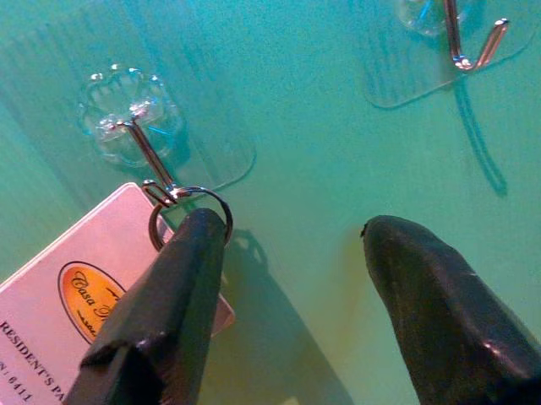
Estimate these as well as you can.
Along the viewing direction, how far away is point (396, 151)?
A) 9.1 inches
B) 4.5 inches
B)
camera to point (492, 67) distance pls
A) 4.3 inches
B) 2.1 inches
A)
What distance separates point (303, 210) from point (396, 151)?
A) 0.7 inches
B) 0.3 inches
C) 1.4 inches
D) 0.1 inches
C)
Point (241, 33) is less than 6.8 inches from camera, true?
A) Yes
B) No
A)
I'd like the distance from the camera to point (303, 210).
A) 1.2 inches
B) 0.6 inches
C) 4.5 inches
D) 2.3 inches
C)
